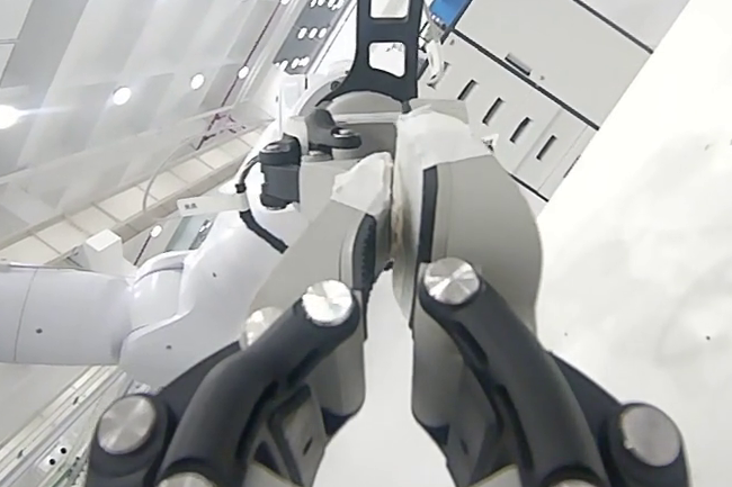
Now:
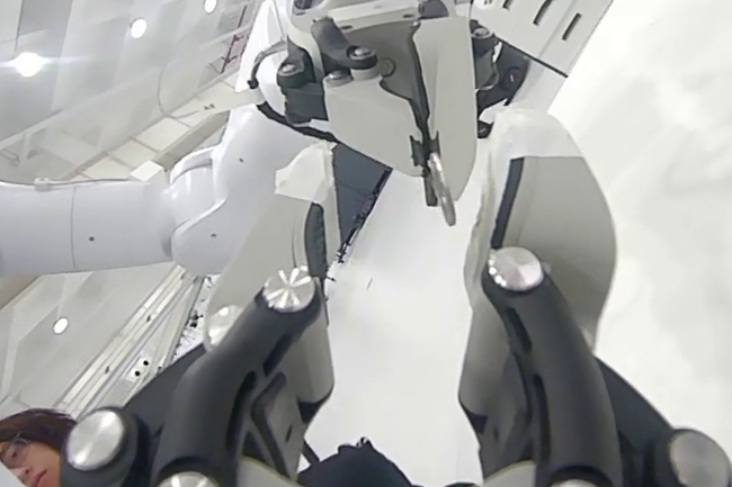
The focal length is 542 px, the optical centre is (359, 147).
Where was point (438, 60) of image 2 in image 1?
moved
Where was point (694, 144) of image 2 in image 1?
[665, 298]
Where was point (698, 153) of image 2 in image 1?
[669, 308]
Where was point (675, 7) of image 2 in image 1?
[649, 158]
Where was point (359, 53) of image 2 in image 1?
moved
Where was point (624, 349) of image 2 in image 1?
out of view
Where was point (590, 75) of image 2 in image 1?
[565, 210]
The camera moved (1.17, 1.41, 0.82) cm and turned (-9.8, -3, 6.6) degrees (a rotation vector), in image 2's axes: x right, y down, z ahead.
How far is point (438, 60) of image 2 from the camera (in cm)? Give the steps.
Same point in image 1: it moved, so can't triangulate
Estimated depth ~ 20.9 cm
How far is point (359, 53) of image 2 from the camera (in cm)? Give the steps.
Same point in image 1: it moved, so can't triangulate
Estimated depth ~ 23.2 cm
